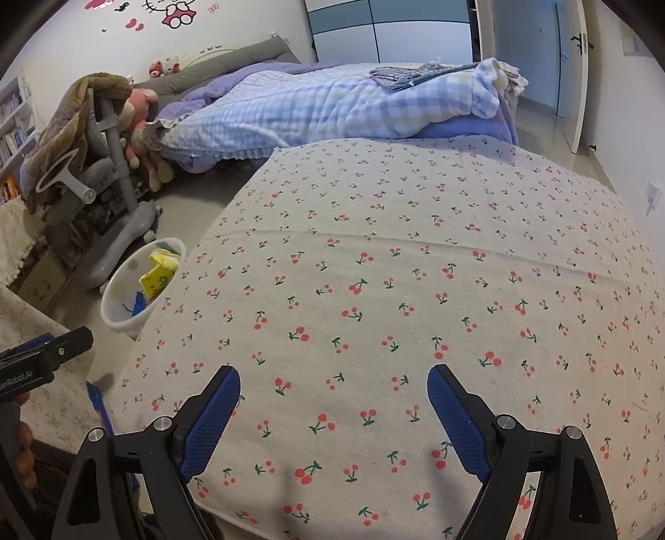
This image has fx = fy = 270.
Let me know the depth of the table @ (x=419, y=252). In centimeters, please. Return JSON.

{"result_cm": 25.4}

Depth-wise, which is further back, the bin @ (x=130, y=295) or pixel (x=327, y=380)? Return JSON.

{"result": "bin @ (x=130, y=295)"}

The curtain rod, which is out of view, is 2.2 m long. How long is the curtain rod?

2.2 m

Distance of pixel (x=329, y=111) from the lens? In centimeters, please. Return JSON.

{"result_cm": 55.3}

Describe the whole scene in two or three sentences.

A bedroom is seen from above a large surface covered with a cherry-patterned cloth, with two black and blue gripper fingers reaching in from the bottom. Behind it is a bed with blue checked bedding, and an open door stands at the upper right. On the left are an exercise machine draped with cloth, stuffed toys and a bookshelf.

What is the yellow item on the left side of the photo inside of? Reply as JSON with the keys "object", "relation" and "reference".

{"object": "yellow item", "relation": "in", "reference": "white bin"}

